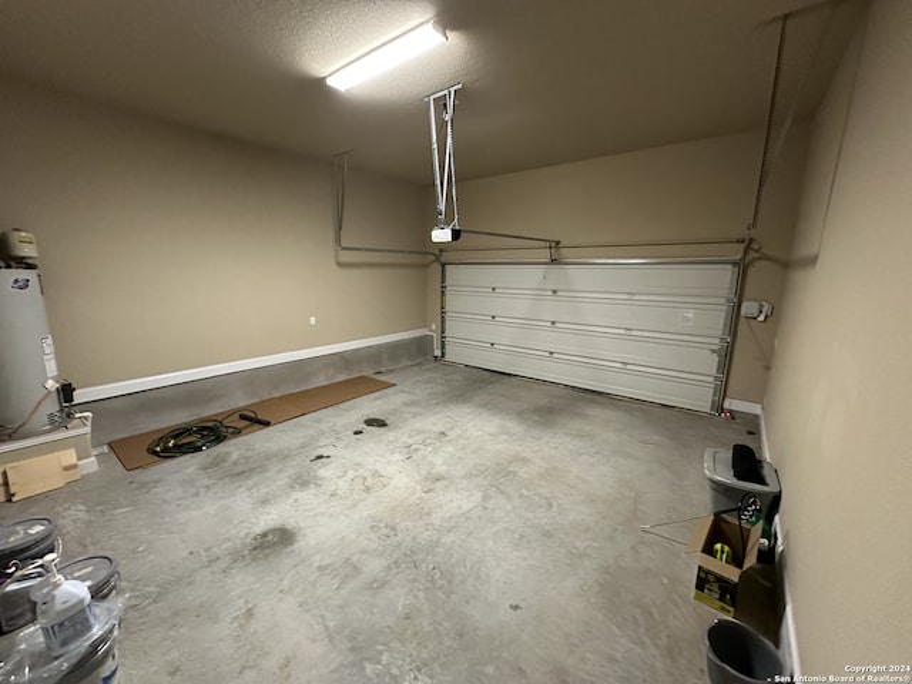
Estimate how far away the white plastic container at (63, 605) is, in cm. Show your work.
Opposite edges: (50, 554), (61, 654)
True span: about 33.0 cm
Span in the image = sqrt((61 - 50)^2 + (654 - 554)^2) = 101 px
Focal length: about 360 px
Distance from the camera = focal length * true span / span in the image = 360 * 33.0 / 101 = 117.6 cm
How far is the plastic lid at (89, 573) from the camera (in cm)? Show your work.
Opposite edges: (60, 573), (119, 573)
True span: about 27.4 cm
Span in the image = 119 - 60 = 59 px
Distance from the camera = focal length * true span / span in the image = 360 * 27.4 / 59 = 167.2 cm
